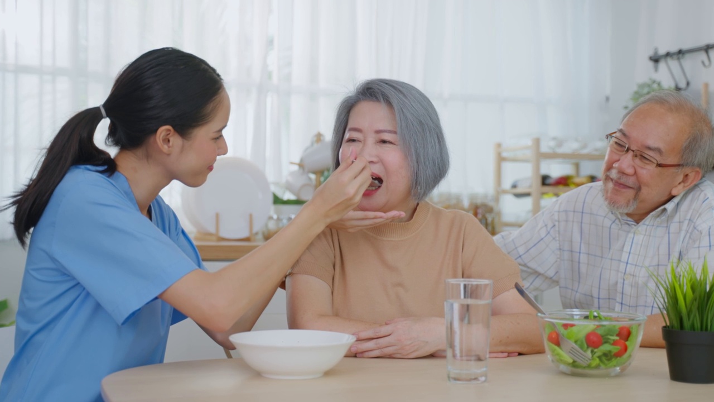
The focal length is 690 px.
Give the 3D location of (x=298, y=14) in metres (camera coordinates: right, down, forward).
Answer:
(-0.36, -1.15, 4.26)

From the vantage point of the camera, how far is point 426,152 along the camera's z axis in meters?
1.63

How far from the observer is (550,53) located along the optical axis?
4914 millimetres

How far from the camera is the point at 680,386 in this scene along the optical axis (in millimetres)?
1097

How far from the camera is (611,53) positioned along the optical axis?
5.02 metres

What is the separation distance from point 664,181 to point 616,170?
0.42 feet

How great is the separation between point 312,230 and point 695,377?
71 cm

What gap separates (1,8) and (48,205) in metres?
2.80

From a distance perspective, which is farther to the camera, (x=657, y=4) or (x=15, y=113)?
(x=657, y=4)

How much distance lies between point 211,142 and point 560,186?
3351 millimetres

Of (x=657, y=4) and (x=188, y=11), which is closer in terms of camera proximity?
(x=188, y=11)

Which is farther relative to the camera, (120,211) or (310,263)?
(310,263)

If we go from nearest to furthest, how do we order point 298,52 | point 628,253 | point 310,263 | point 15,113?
point 310,263 < point 628,253 < point 15,113 < point 298,52

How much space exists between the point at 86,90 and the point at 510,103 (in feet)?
9.06

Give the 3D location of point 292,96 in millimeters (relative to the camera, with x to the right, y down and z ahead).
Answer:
(-401, -645, 4242)

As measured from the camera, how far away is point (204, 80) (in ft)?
4.59

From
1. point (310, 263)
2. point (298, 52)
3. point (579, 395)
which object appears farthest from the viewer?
point (298, 52)

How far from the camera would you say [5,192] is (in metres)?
3.55

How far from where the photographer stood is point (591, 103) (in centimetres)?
498

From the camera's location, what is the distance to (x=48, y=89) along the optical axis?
145 inches

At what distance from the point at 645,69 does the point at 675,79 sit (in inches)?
13.2

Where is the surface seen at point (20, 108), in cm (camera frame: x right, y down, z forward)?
(-176, -48, 360)

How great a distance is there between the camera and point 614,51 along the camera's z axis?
5.01 m
